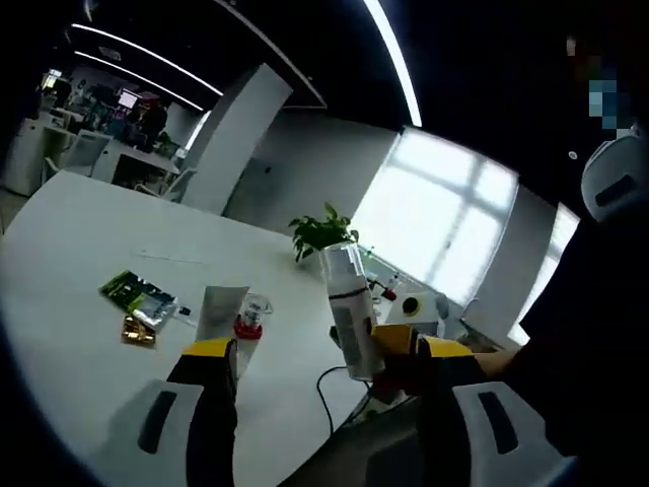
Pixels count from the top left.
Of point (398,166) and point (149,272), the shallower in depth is point (149,272).
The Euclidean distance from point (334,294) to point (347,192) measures 2.8m.
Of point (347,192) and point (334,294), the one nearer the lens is point (334,294).
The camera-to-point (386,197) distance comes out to 2.6m.
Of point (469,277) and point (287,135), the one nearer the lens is point (469,277).
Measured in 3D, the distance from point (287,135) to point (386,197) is 2.2m.
